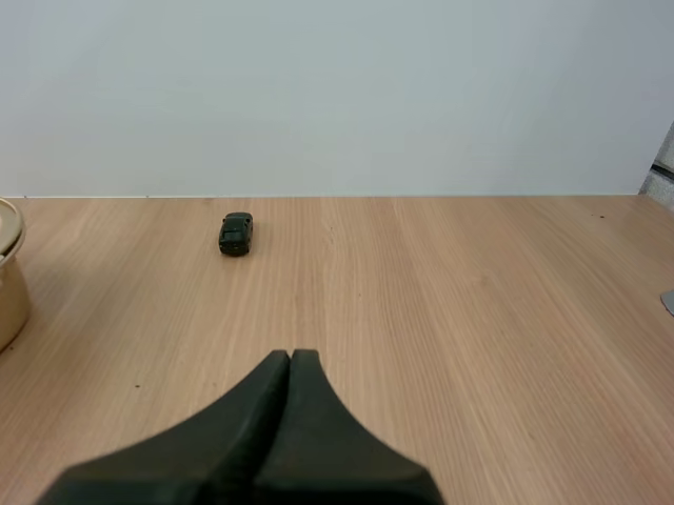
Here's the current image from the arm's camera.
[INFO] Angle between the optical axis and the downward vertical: 56°
